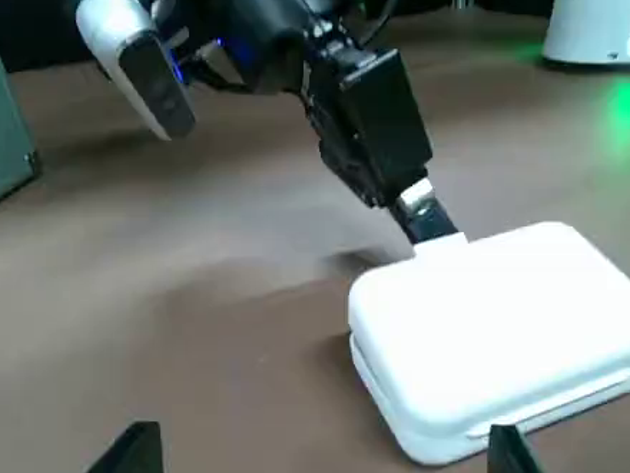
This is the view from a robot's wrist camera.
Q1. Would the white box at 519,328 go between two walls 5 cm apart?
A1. no

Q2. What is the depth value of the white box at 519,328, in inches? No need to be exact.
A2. 8 in

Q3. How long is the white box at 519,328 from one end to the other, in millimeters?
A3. 110 mm

